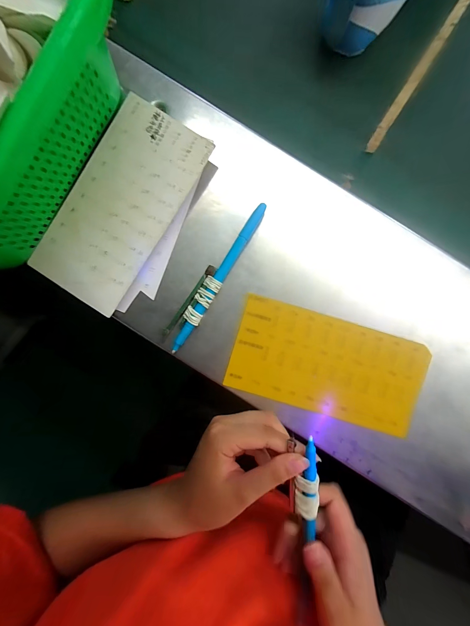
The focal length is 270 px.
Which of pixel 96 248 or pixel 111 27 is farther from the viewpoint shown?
pixel 111 27

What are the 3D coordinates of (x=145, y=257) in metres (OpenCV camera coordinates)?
(-0.089, -0.055, 0.270)

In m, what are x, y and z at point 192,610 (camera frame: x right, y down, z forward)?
(-0.030, 0.208, 0.191)

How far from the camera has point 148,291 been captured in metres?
0.280

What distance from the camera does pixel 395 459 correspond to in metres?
0.278

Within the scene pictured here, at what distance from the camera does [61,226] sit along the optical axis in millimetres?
268

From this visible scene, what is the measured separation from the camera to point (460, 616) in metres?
0.461

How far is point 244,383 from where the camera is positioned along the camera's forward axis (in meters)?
0.277

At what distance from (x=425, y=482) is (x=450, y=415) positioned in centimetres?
7.3

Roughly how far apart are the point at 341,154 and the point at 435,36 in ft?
0.499

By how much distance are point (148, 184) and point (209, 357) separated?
0.593 feet

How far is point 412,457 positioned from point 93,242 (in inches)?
15.22

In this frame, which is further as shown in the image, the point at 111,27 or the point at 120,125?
the point at 111,27

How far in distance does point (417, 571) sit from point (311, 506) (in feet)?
1.769

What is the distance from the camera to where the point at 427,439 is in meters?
0.278

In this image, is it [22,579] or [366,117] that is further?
[366,117]

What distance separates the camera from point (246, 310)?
0.914ft

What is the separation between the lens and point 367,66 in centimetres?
29.9

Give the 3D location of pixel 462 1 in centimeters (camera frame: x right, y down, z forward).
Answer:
(23.7, -32.5, 28.5)

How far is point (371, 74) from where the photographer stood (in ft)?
0.976

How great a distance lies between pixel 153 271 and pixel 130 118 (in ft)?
0.479
